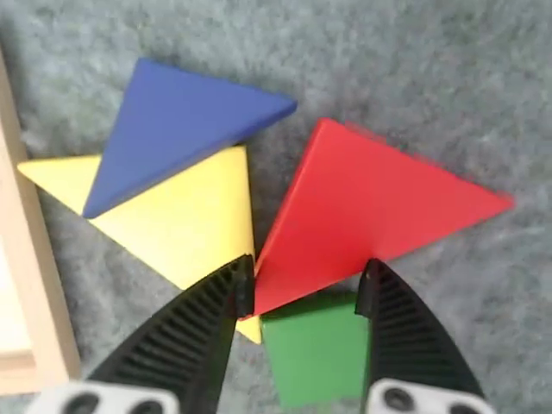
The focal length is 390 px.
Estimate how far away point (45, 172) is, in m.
0.122
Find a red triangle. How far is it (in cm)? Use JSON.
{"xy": [371, 216], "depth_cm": 12.0}
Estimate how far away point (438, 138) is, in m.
0.128
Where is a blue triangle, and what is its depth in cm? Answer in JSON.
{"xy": [177, 125], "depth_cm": 11.4}
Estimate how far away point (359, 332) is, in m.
0.135
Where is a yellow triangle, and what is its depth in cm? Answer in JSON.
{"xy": [185, 220], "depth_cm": 12.5}
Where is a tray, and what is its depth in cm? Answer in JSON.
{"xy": [26, 285], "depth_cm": 13.5}
